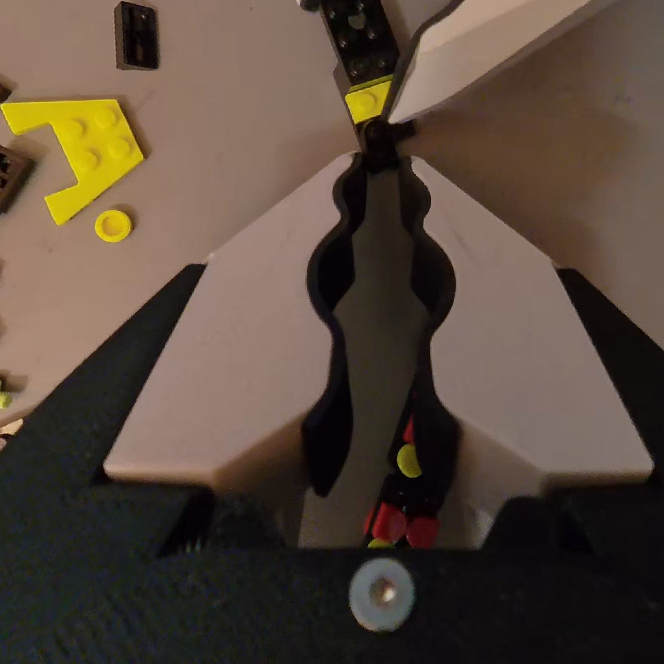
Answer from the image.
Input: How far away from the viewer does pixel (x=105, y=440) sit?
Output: 7.5 centimetres
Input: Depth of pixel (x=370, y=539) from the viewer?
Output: 15.7 centimetres
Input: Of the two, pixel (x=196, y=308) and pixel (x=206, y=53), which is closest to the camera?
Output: pixel (x=196, y=308)
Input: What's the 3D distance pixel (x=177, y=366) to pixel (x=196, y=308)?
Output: 1.2 centimetres
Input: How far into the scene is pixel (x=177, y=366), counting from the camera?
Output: 8.2 centimetres
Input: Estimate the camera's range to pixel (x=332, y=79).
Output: 14.4 centimetres
